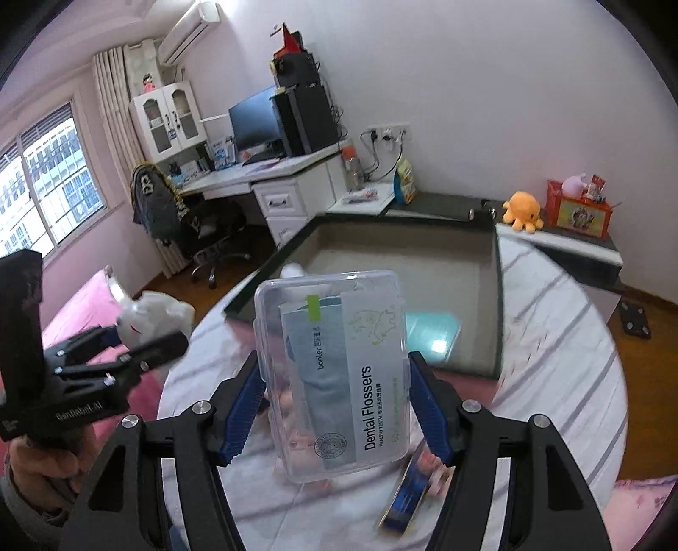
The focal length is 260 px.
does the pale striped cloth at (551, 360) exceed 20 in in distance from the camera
no
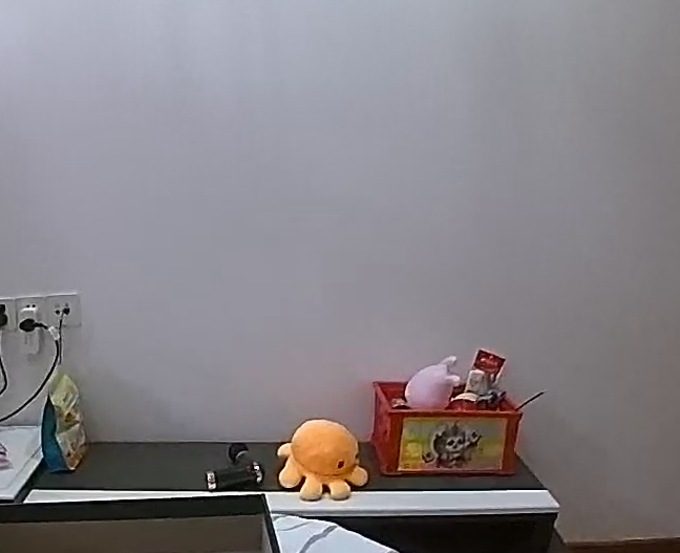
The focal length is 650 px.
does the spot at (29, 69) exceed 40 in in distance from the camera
yes
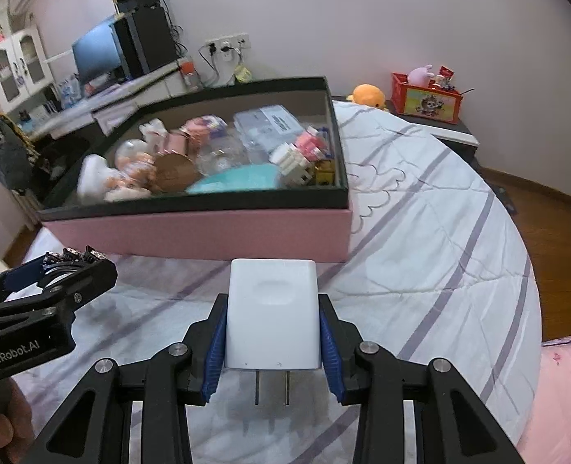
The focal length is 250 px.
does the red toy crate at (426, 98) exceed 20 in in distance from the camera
yes
